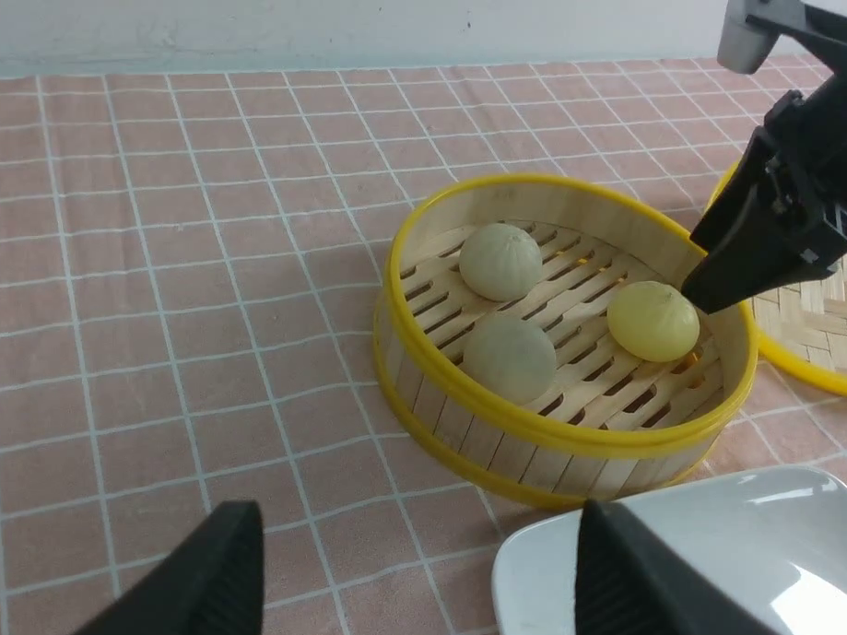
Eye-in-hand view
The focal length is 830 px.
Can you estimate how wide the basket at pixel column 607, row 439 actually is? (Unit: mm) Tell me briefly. About 203 mm.
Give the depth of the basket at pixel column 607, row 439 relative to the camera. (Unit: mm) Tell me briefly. It's roughly 413 mm from the lens.
